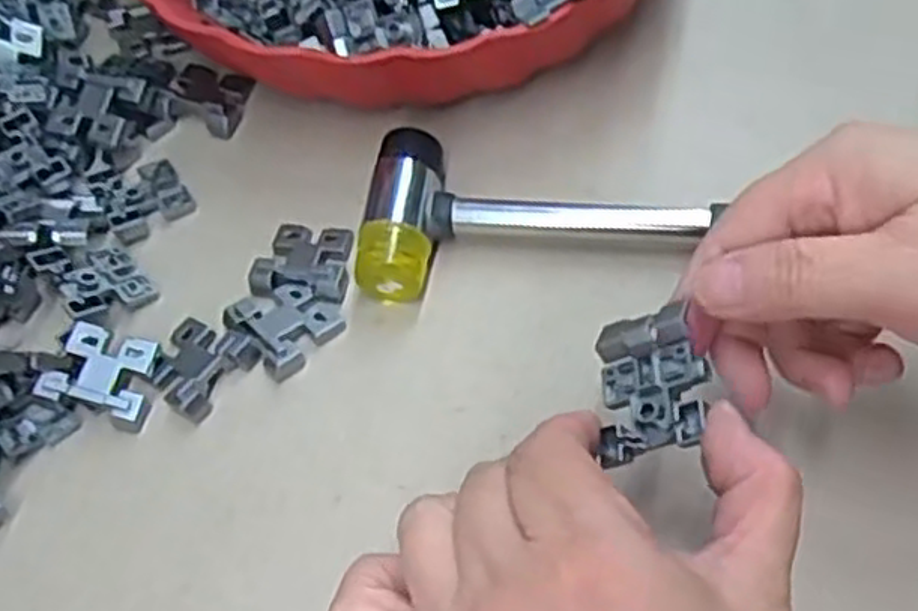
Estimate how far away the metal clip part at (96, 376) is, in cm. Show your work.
Opposite edges: (38, 378), (145, 421)
Physical span ≈ 3.8 cm
Apparent span = sqrt((145 - 38)^2 + (421 - 378)^2) = 115 px
Focal length ≈ 930 px
Depth = focal length * physical span / apparent span = 930 * 3.8 / 115 = 30.7 cm
